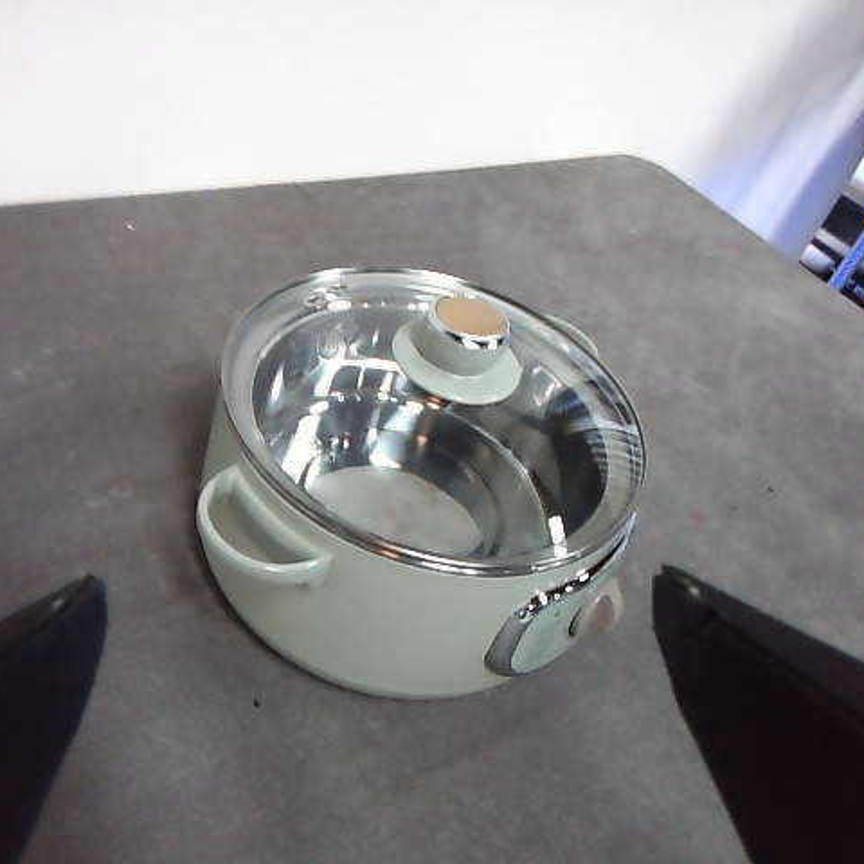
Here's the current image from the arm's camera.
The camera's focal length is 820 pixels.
finger alignment to the pot at (386,621) - right: 0 cm and down: 15 cm
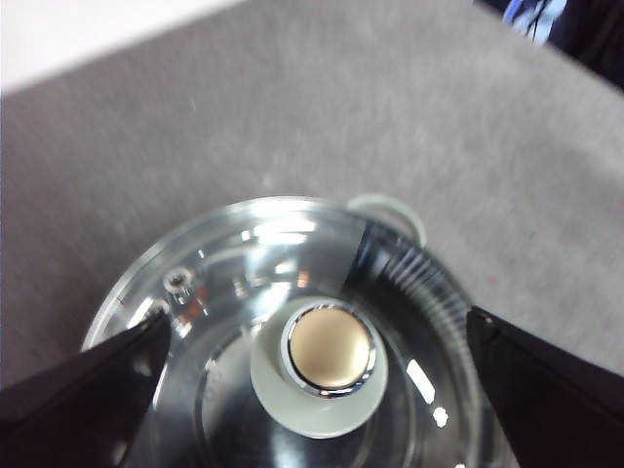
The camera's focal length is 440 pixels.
finger alignment to the knob at (331,350) - right: 1 cm and down: 5 cm
